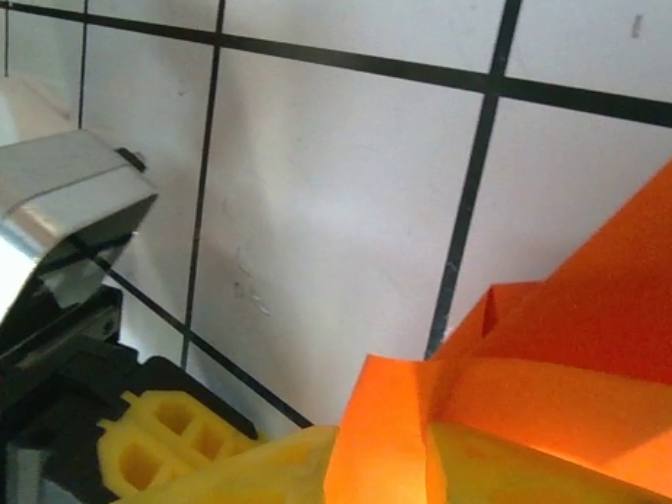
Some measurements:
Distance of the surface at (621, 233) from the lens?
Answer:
About 3.8in
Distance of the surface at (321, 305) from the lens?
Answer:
About 6.2in
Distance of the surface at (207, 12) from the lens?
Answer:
About 7.1in
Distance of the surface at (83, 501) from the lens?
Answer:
About 5.0in
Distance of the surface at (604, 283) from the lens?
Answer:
About 3.9in
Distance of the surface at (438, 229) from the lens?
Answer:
About 5.0in
